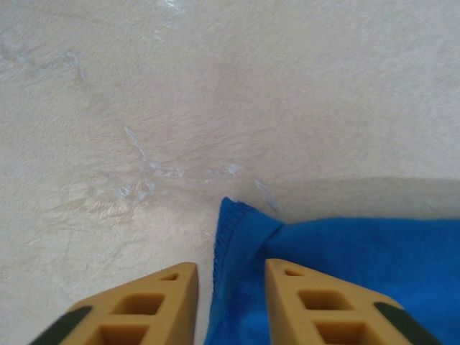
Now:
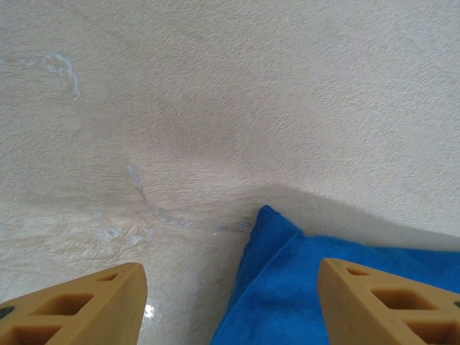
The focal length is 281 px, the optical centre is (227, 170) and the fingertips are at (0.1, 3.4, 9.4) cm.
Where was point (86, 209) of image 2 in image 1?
[104, 172]
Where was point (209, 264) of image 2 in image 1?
[208, 215]
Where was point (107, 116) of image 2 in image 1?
[104, 89]
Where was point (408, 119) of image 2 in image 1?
out of view
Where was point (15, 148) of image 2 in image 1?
[56, 131]
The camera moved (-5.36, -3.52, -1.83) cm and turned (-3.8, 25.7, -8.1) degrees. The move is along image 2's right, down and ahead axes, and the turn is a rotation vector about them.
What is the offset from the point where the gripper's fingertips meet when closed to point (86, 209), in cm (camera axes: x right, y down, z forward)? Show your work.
Same point in image 1: (104, 172)
Lens distortion: small
Corrected for the turn = (104, 172) rotated by (3.8, -25.7, 8.1) degrees = (-98, 114)
Disparity in x = -98 − 86 = -184 px
Pixels from centre = -98 − 227 = -325 px
Depth = (focal length × move right − pixels from centre × move ahead) / disparity = (281 × (-5.36) − (-325) × (-1.83)) / (-184) = (-1506.16 − 594.75) / (-184) = -2100.91 / (-184) = 11.4 cm
Right of the camera = (x − centre x) × depth / focal length = (86 − 227) × 11.4 / 281 = -5.7 cm
Down from the camera = (y − centre y) × depth / focal length = (209 − 170) × 11.4 / 281 = 1.6 cm
Offset = (right, down, depth) − fingertips = (-5.7, 1.6, 11.4) − (0.1, 3.4, 9.4) = (-5.8, -1.8, 2.0) cm
Is that point where the fingertips would close? no
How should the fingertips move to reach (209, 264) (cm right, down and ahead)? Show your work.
Same point in image 1: (208, 215)
Lens distortion: small
Corrected for the turn = (208, 215) rotated by (3.8, -25.7, 8.1) degrees = (63, 188)
Disparity in x = 63 − 209 = -146 px
Pixels from centre = 63 − 227 = -164 px
Depth = (focal length × move right − pixels from centre × move ahead) / disparity = (281 × (-5.36) − (-164) × (-1.83)) / (-146) = (-1506.16 − 300.12) / (-146) = -1806.28 / (-146) = 12.4 cm
Right of the camera = (x − centre x) × depth / focal length = (209 − 227) × 12.4 / 281 = -0.8 cm
Down from the camera = (y − centre y) × depth / focal length = (264 − 170) × 12.4 / 281 = 4.1 cm
Offset = (right, down, depth) − fingertips = (-0.8, 4.1, 12.4) − (0.1, 3.4, 9.4) = (-0.9, 0.7, 3.0) cm
Is that point where the fingertips would close? no
